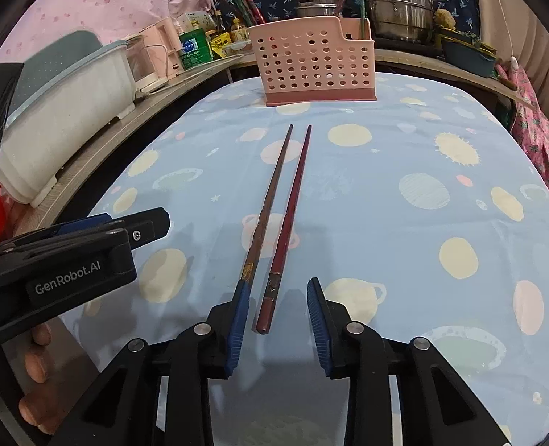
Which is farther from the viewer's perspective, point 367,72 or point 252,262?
point 367,72

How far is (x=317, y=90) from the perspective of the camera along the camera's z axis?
11.92 inches

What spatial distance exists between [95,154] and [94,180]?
57 millimetres

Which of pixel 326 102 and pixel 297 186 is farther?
pixel 326 102

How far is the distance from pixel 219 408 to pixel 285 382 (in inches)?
1.74

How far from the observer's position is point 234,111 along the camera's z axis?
0.36m

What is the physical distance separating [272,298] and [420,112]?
32.8 cm

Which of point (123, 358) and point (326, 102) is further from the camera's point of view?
point (326, 102)

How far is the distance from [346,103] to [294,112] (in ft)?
0.27

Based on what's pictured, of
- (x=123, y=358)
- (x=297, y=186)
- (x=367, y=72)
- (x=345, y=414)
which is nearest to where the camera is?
(x=123, y=358)

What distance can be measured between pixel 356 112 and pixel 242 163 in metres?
0.17

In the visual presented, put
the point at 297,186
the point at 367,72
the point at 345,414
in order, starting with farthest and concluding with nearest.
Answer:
1. the point at 367,72
2. the point at 297,186
3. the point at 345,414

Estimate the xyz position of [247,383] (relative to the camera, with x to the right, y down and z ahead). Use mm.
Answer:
(-16, 92, 105)

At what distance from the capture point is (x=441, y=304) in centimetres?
10.5

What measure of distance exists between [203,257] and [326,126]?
0.21m

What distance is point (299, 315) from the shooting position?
0.415ft

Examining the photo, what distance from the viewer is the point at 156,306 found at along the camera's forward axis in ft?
0.49

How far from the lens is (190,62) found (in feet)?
2.13

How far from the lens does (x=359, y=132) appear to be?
0.24m

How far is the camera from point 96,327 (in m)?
0.14

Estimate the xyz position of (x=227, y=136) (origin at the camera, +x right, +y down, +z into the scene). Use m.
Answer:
(-0.066, -0.121, 0.295)

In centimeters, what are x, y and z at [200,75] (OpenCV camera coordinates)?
(-18.7, -37.0, 45.4)

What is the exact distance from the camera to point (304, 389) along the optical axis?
9.7 centimetres
